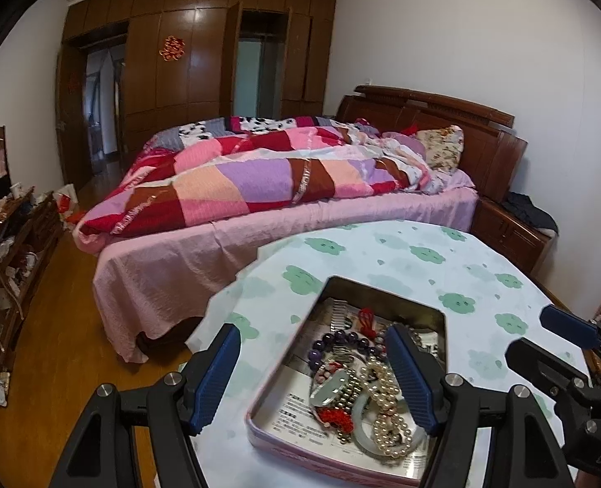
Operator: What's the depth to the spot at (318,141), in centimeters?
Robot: 121 centimeters.
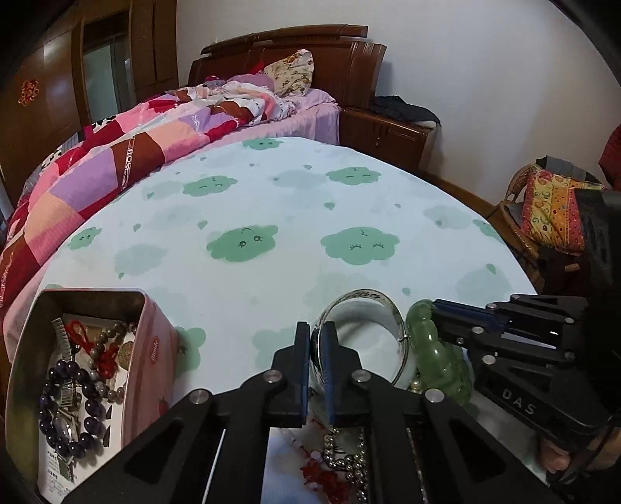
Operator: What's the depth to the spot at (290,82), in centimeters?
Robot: 112 centimeters.
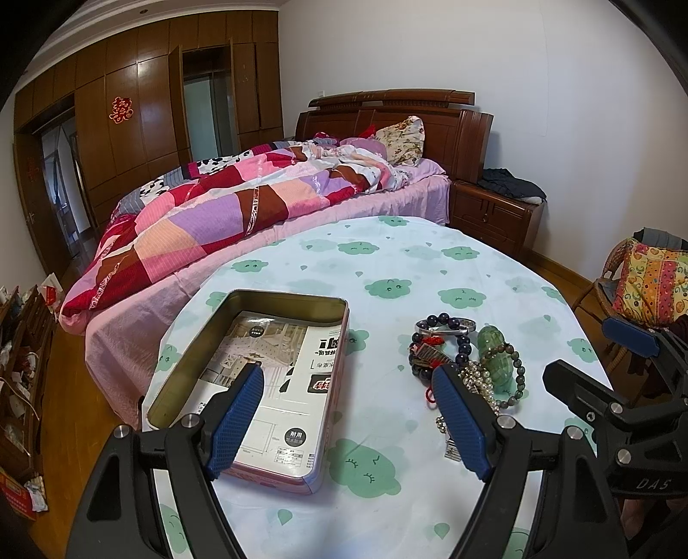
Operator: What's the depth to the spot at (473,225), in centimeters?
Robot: 140 centimeters.
